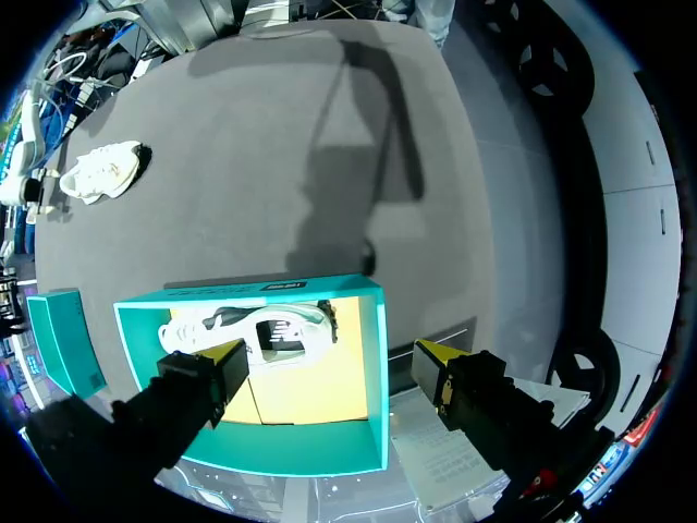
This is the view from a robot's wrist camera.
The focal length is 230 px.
- Estimate the camera's range to point <158, 313>.
- about 12.2 in
- Distance, point <427, 175> to point <158, 313>?
- about 21.3 in
- How far off is point <300, 155> from whoever took this picture?
- about 13.7 in
- Work out how far point <492, 130> is from the camera's viewpoint.
- about 14.7 in
